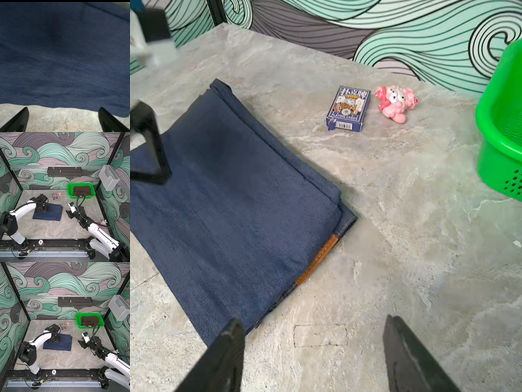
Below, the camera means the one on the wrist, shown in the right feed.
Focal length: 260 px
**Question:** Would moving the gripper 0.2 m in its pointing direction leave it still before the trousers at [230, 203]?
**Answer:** Yes

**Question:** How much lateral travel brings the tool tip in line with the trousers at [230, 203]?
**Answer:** Left: 11.1 cm

